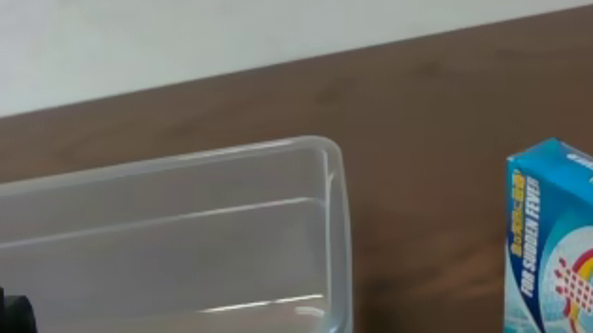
1. The spot at pixel (46,241) and the spot at pixel (430,134): which is further from the camera?
The spot at pixel (430,134) is further.
2. Straight-line distance, the spot at pixel (430,134) to the spot at pixel (240,330)? Roughly is fine.
Best guess: 8 in.
3. So how far away from us is the spot at pixel (192,322) in this picture? Roughly is fine.
Looks like 14 in.
